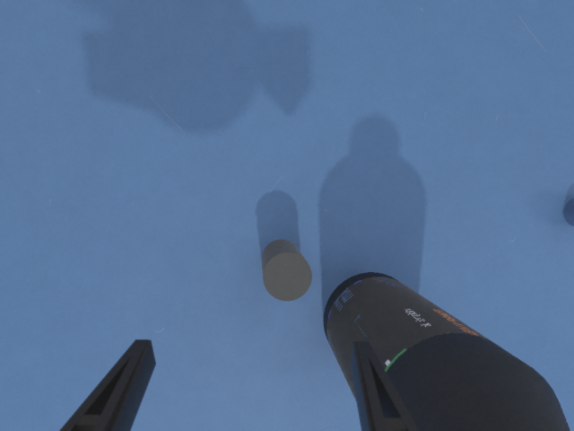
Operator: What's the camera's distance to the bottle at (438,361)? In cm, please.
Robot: 14.2 cm
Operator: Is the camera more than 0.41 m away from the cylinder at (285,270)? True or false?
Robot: false
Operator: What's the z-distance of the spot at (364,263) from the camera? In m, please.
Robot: 0.275 m
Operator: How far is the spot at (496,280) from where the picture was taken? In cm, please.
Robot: 28.4 cm
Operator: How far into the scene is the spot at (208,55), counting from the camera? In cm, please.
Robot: 25.6 cm
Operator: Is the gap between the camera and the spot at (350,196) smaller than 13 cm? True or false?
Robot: false
